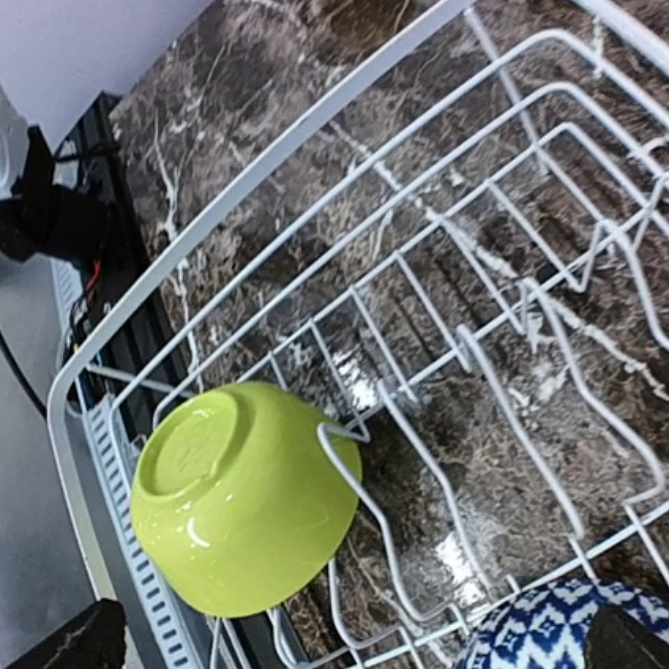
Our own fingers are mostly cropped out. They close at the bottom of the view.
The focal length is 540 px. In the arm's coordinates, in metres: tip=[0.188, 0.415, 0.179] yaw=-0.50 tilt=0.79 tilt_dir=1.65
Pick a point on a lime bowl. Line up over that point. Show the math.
Lime bowl: pixel (240, 500)
Spot straight below the gripper: (529, 536)
Offset right in the picture ≈ -0.084 m
Offset up in the picture ≈ 0.021 m
Picture right, in the arm's axes = (cos(yaw), sin(yaw)) = (cos(-0.50), sin(-0.50)) = (0.878, -0.479)
Picture up, in the arm's axes = (-sin(yaw), cos(yaw)) = (0.479, 0.878)
Move = offset right · picture right + offset up · picture up = -0.084 · (0.878, -0.479) + 0.021 · (0.479, 0.878) = (-0.064, 0.059) m
Goal = tip + move = (0.188, 0.415) + (-0.064, 0.059) = (0.124, 0.474) m
Distance to move = √((-0.064)² + 0.059²) = 0.087 m
Lined up before moving (within 0.02 m)? 0.087 ≥ 0.02, so no
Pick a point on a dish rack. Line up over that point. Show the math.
Dish rack: pixel (650, 194)
Spot straight below the gripper: (529, 536)
Offset right in the picture ≈ 0.074 m
Offset up in the picture ≈ 0.159 m
Picture right, in the arm's axes = (cos(yaw), sin(yaw)) = (cos(-0.50), sin(-0.50)) = (0.878, -0.479)
Picture up, in the arm's axes = (-sin(yaw), cos(yaw)) = (0.479, 0.878)
Move = offset right · picture right + offset up · picture up = 0.074 · (0.878, -0.479) + 0.159 · (0.479, 0.878) = (0.141, 0.104) m
Goal = tip + move = (0.188, 0.415) + (0.141, 0.104) = (0.329, 0.519) m
Distance to move = √(0.141² + 0.104²) = 0.175 m
Lined up before moving (within 0.02 m)? 0.175 ≥ 0.02, so no
